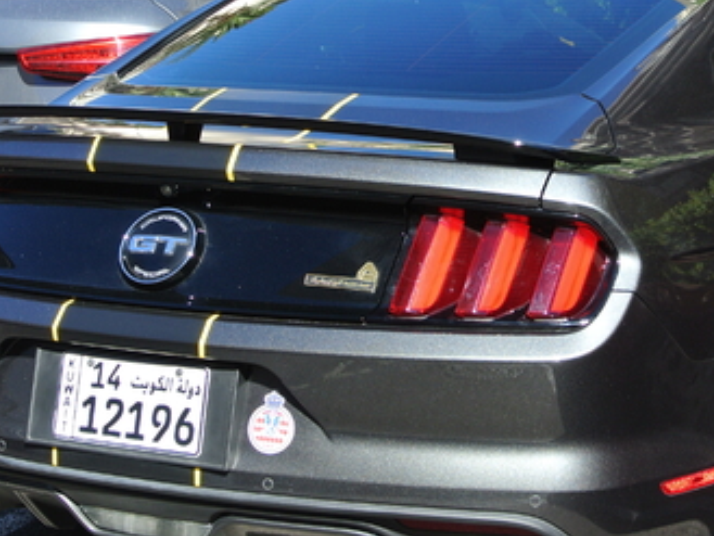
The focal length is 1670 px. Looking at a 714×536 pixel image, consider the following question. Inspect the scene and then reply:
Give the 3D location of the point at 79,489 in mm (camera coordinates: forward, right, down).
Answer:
(3376, -555, 443)

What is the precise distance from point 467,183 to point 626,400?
0.50 m

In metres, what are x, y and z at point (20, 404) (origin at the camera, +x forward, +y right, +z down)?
(3.43, -0.68, 0.28)

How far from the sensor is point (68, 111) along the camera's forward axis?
3591mm

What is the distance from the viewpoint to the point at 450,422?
3097 millimetres

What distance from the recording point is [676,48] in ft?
12.2

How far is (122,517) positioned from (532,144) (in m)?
1.11

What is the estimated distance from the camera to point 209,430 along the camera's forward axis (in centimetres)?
323

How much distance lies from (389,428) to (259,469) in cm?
27

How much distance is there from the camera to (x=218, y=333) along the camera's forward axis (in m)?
3.21

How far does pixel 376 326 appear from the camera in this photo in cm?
314

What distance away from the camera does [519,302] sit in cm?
310

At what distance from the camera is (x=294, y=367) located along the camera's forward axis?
3.15 meters

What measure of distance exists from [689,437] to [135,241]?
116cm

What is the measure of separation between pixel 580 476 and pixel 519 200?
0.52 meters

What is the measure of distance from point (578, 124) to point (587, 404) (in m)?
0.61

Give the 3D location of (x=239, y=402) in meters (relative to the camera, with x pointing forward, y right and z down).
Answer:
(3.22, -0.22, 0.26)

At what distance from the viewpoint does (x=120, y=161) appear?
3.35 metres
